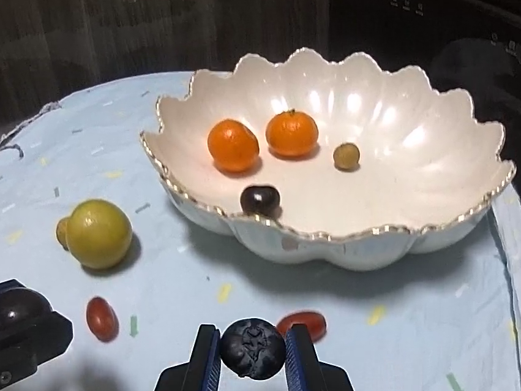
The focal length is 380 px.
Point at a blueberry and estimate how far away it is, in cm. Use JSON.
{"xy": [251, 346], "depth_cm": 11.4}
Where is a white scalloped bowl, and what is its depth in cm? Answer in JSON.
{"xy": [431, 172], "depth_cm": 29.5}
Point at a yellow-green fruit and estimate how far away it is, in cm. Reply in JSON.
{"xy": [98, 230], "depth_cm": 23.1}
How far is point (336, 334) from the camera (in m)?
0.21
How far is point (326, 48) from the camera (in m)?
0.68
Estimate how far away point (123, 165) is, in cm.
34.6
